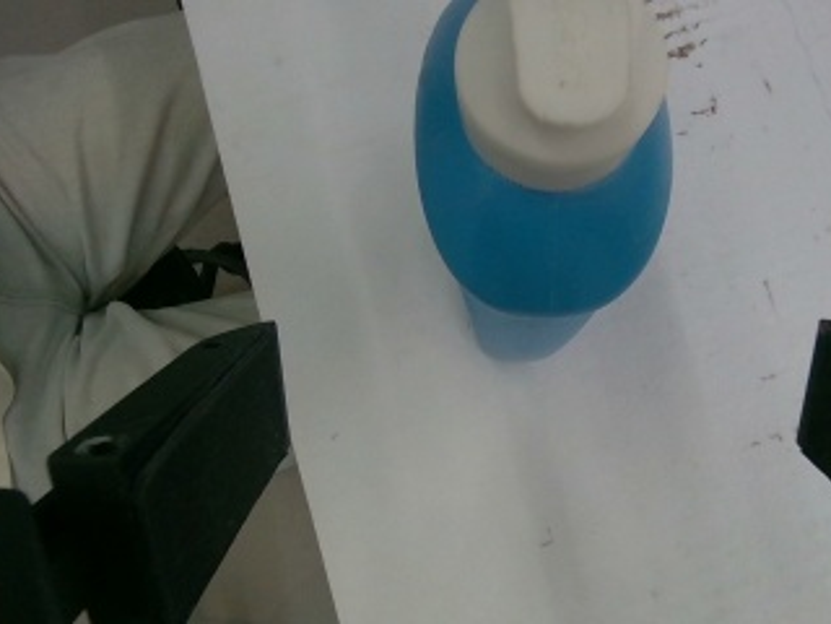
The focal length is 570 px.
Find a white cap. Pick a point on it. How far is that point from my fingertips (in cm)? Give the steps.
Where the fingertips would meet: at (534, 344), depth ≈ 11.2 cm
White cap: at (562, 58), depth ≈ 7.7 cm
Ahead = object depth - fingertip depth = 7.7 - 11.2 = -3.5 cm
Right of the fingertips ≈ 0.1 cm
Down from the fingertips ≈ -4.1 cm
Distance = √(ahead² + right² + down²) = √((-3.5)² + 0.1² + (-4.1)²) = 5.4 cm
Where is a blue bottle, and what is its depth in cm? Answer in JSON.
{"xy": [541, 126], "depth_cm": 7.8}
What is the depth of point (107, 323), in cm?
42.1
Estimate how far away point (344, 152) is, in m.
0.283
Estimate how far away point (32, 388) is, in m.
0.373
